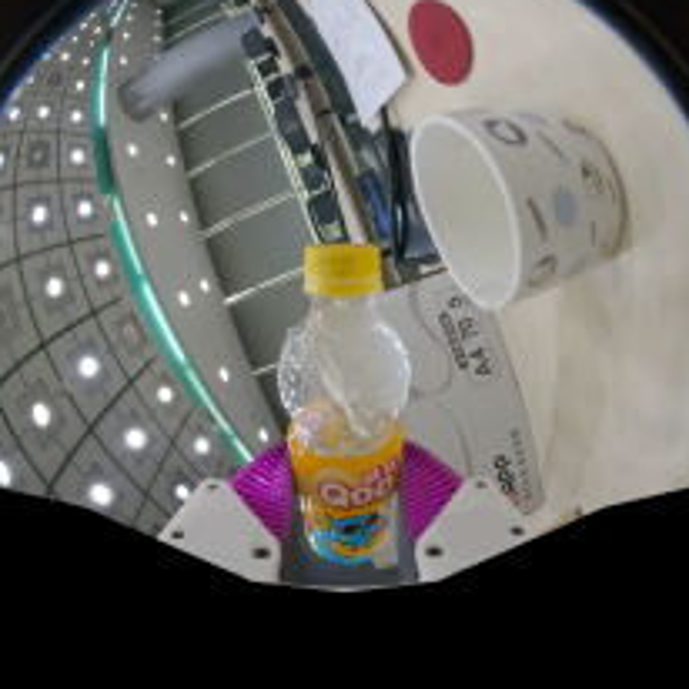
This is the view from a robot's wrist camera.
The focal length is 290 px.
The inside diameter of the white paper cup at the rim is 90 millimetres.
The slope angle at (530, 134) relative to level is 88 degrees.
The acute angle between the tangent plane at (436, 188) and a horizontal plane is 73 degrees.
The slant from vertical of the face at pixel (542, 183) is 1 degree.
